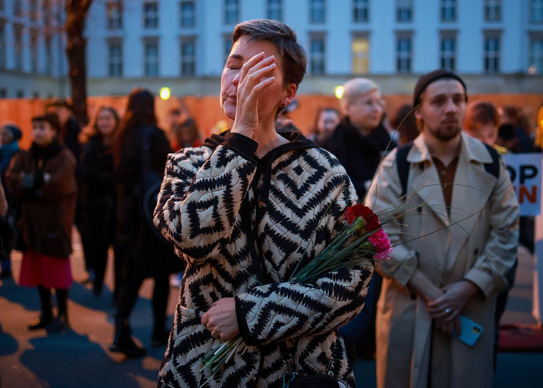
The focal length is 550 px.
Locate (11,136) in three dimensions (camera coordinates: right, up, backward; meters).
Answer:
(-3.21, 0.71, -6.76)

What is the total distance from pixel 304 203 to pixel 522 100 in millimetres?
13634

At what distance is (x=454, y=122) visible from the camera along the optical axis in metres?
2.95

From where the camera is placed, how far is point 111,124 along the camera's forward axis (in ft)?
20.9

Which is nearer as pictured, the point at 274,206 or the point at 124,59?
the point at 274,206

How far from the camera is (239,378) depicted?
182 centimetres

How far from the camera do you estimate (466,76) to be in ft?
128

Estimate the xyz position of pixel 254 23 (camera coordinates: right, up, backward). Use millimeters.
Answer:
(-60, 606, -1945)

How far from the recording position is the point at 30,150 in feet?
18.5

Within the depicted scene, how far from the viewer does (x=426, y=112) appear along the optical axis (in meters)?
3.04

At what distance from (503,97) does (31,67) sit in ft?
128

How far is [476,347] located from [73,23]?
40.7 ft

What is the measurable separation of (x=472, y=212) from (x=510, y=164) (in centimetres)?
195

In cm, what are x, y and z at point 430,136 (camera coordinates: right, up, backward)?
(89, 32, -306)

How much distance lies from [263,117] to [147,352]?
353 centimetres

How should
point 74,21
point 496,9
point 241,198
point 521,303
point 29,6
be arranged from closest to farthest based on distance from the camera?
1. point 241,198
2. point 521,303
3. point 74,21
4. point 29,6
5. point 496,9

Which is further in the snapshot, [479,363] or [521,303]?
[521,303]

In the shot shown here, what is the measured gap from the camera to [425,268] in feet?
9.41

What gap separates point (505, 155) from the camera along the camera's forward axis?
4.57 m

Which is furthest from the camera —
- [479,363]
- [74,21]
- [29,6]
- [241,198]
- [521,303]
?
[29,6]

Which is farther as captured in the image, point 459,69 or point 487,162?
point 459,69

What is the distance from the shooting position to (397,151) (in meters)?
3.12

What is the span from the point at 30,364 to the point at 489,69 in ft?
131
